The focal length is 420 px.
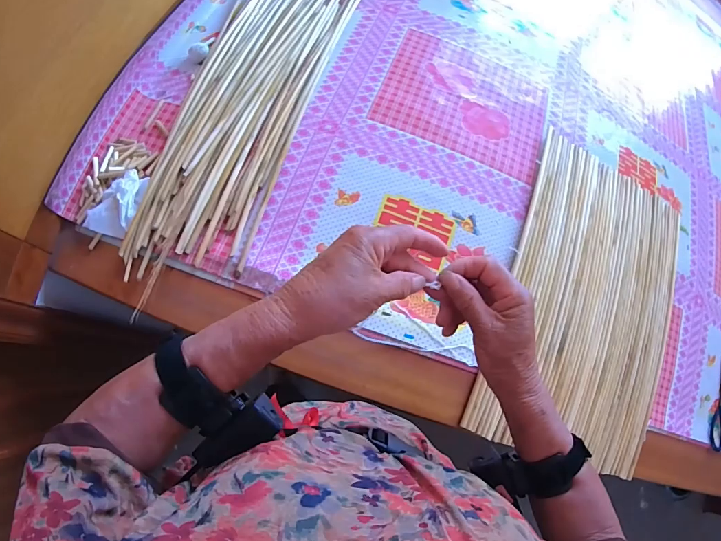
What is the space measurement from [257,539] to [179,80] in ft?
2.206

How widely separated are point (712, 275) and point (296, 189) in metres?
0.841

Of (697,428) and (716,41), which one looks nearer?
(697,428)

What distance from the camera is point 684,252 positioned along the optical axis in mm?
664

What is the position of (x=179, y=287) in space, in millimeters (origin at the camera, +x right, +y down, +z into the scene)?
(-247, 19, 542)

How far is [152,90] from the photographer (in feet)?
1.938

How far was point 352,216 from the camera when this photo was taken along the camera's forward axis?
1.967 ft

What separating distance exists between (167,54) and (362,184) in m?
0.413

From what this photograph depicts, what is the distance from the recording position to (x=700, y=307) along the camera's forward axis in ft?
2.101

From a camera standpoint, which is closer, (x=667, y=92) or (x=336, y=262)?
(x=336, y=262)

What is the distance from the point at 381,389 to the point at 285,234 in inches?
9.76

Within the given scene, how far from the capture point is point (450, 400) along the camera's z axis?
54.5cm

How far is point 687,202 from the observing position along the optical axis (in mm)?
694

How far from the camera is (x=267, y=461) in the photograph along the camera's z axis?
0.808 feet

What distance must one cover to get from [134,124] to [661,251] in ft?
3.084

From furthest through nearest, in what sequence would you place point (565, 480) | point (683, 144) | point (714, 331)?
point (683, 144), point (714, 331), point (565, 480)

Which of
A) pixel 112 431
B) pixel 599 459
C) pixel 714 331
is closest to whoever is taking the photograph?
pixel 112 431

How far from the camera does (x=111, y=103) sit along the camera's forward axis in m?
0.530

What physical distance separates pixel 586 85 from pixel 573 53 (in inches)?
3.41

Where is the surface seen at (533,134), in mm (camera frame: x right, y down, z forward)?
(299, -244, 672)

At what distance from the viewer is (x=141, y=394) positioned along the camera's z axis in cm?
24.7

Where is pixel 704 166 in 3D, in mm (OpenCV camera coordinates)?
(806, -273, 735)
